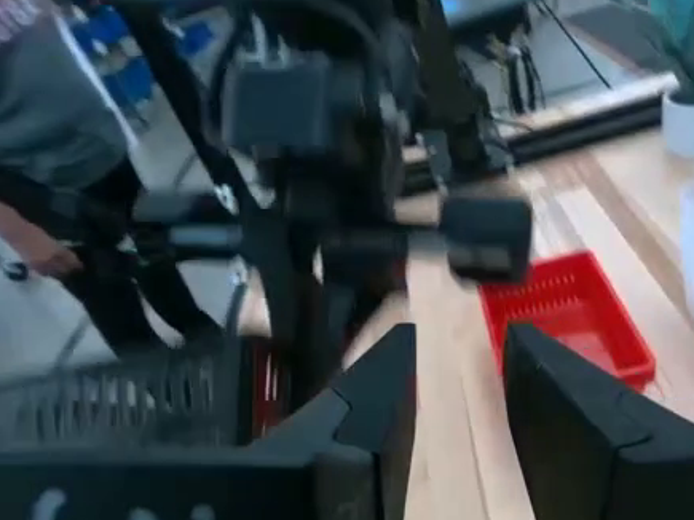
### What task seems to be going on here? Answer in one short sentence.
A robot seems to be working at a table with baskets, but the exact task isn't clear.

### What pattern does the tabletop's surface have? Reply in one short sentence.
It has wood planks in lighter and darker strips.

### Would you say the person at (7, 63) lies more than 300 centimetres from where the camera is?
No.

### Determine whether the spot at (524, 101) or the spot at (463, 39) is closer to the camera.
The spot at (463, 39) is the nearer one.

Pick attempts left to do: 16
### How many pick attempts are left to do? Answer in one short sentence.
There are 16 pick attempts left to do.

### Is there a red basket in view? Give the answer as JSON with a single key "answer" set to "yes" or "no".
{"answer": "yes"}

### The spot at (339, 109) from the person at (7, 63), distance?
About 117.3 centimetres.

